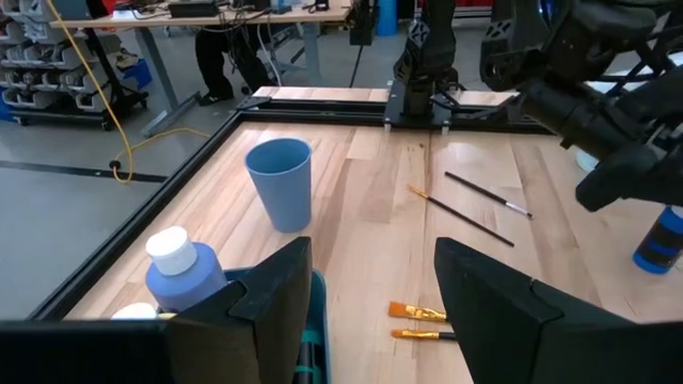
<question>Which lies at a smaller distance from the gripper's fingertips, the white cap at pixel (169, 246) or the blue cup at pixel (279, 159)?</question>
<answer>the white cap</answer>
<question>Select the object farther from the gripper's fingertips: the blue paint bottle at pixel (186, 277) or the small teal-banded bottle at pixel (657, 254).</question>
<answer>the small teal-banded bottle</answer>
